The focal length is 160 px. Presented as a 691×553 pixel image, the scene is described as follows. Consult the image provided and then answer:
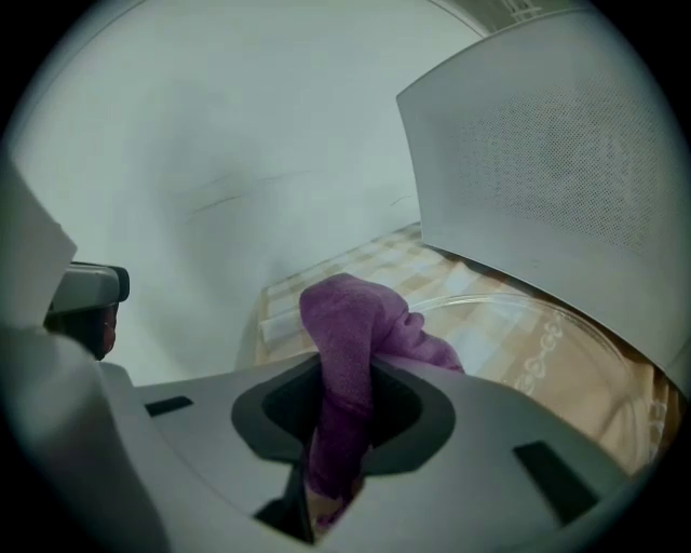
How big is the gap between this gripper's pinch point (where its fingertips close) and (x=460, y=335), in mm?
108

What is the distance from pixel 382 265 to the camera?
0.889 ft

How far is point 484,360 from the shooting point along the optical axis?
0.307 ft

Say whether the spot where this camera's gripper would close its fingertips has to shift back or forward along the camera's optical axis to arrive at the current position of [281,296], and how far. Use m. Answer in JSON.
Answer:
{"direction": "forward", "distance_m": 0.172}

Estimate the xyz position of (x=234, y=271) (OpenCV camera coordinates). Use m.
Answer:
(-0.303, -0.007, 0.396)

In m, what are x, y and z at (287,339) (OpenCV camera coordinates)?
(-0.067, 0.076, 0.176)

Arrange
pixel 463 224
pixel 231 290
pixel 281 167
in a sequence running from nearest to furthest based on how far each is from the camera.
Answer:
pixel 463 224, pixel 281 167, pixel 231 290

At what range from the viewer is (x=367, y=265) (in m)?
0.288

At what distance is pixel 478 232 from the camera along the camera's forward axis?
0.528 feet

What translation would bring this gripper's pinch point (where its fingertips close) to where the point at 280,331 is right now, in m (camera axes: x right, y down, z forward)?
(-0.074, 0.017, 0.081)

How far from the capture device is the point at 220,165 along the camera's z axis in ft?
0.984

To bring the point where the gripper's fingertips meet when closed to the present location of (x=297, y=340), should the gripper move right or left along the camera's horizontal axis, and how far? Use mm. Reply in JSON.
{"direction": "left", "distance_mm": 48}

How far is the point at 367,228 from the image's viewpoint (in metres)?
0.503

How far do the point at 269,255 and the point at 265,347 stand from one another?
30.4cm

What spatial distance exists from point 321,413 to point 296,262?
1.329 ft

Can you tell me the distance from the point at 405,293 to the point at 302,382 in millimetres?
156

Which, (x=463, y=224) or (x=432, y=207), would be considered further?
(x=432, y=207)

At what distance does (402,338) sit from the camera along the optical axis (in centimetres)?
10.5

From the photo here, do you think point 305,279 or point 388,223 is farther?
point 388,223

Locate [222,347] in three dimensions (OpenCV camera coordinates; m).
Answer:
(-0.408, 0.243, 0.439)

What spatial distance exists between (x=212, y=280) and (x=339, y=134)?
54.2 cm

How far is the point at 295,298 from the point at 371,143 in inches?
19.59

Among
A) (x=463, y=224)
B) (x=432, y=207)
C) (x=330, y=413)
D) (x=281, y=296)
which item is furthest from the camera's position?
(x=281, y=296)

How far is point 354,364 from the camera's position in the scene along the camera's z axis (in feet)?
0.294

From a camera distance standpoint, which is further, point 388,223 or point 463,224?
point 388,223

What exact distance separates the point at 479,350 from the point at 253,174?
0.519m

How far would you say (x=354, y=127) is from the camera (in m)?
0.384
